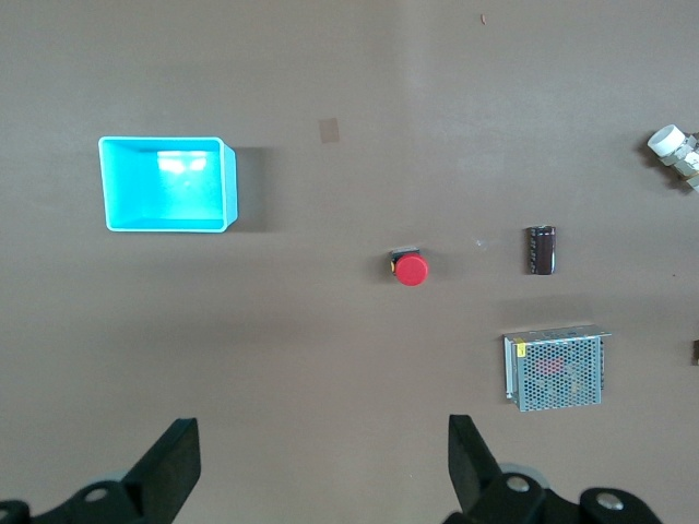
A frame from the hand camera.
The camera is separated from the red cap by 49.6 centimeters.
The span of the red cap from edge to edge is 3.8 centimeters.
